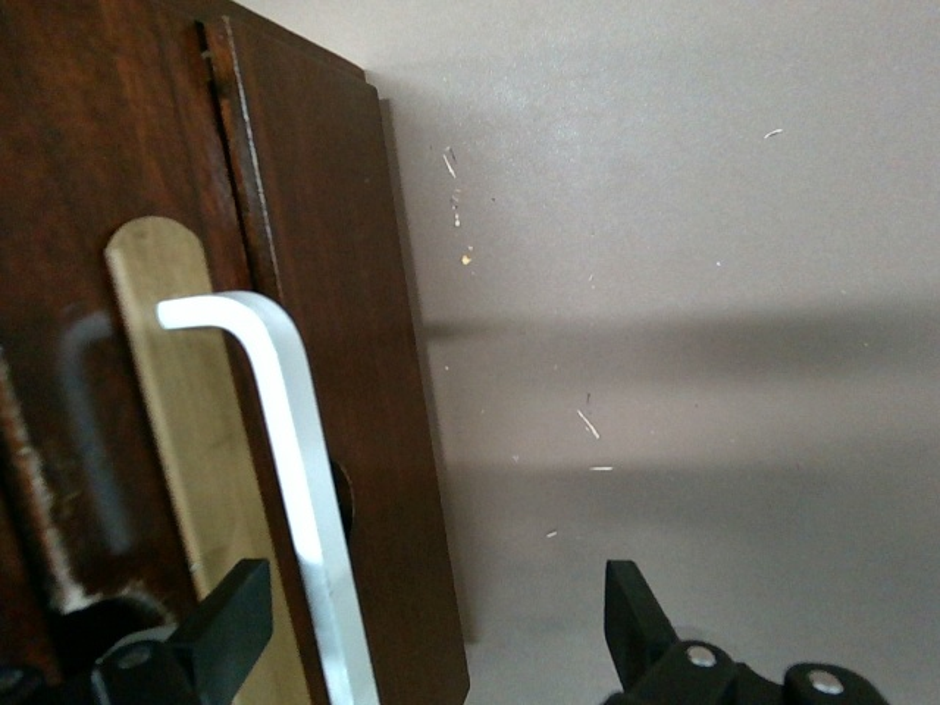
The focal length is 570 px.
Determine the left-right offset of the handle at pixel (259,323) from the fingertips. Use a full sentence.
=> The horizontal offset in the image from the tool tip to the handle at pixel (259,323) is 43 mm left.
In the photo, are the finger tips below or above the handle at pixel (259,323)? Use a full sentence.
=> The finger tips appear below the handle at pixel (259,323) in the photo.
